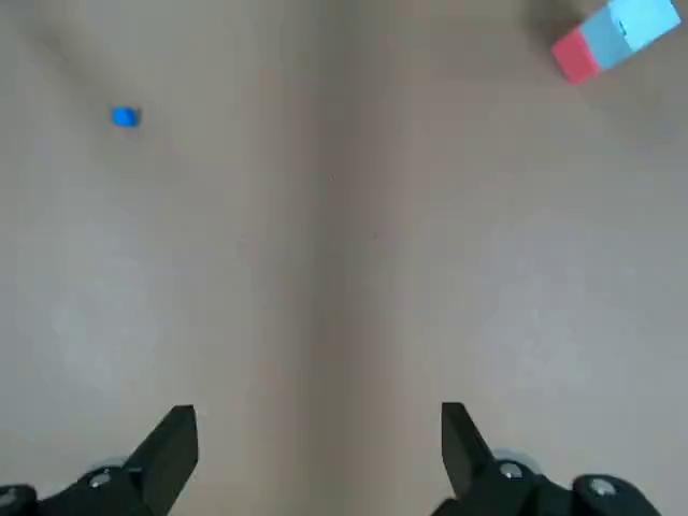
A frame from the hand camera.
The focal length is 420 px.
Prompt: Depth to point (628, 373), please.
Response: 610 millimeters.

Prompt: Depth to point (69, 254), please.
Response: 615 millimeters.

Prompt: Depth to point (273, 303), please.
Response: 609 millimeters.

Prompt: Depth to point (20, 473), please.
Response: 648 millimeters.

Prompt: Depth to point (469, 329), please.
Response: 609 millimeters.

Prompt: Depth to point (245, 201), please.
Response: 594 millimeters.

